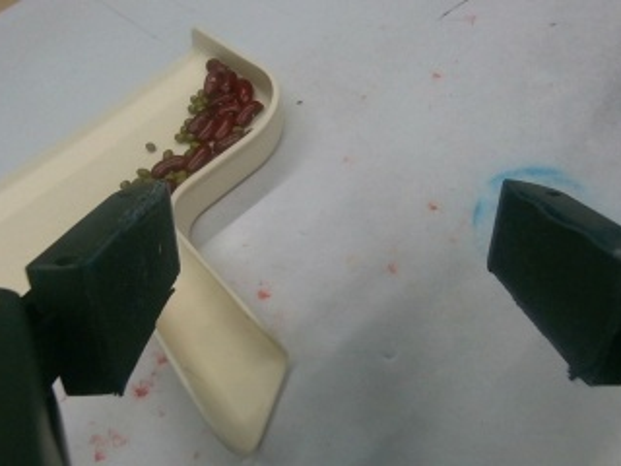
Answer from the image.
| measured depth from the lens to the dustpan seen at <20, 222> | 19 cm. |
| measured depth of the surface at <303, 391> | 13 cm. |
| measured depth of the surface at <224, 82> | 21 cm. |
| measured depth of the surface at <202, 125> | 20 cm. |
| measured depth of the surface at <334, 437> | 12 cm. |
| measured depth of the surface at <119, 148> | 21 cm. |
